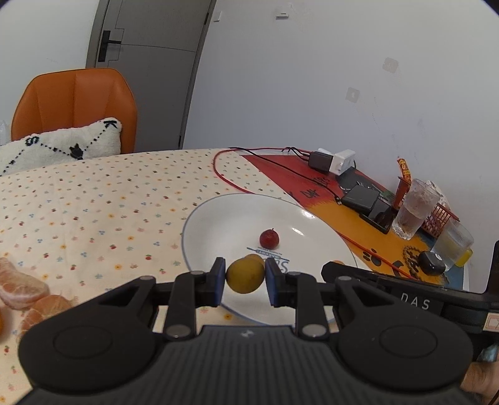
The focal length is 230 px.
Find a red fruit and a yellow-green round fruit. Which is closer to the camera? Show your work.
Red fruit: at (269, 238), depth ≈ 28.4 cm
Yellow-green round fruit: at (245, 276), depth ≈ 13.4 cm
Depths: 13.4 < 28.4
Answer: yellow-green round fruit
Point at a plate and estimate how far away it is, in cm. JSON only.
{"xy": [226, 226], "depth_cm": 29.1}
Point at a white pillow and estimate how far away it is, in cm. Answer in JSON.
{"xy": [97, 140], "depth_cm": 60.8}
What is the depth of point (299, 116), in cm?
96.8
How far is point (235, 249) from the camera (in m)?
0.28
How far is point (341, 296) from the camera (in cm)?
8.5
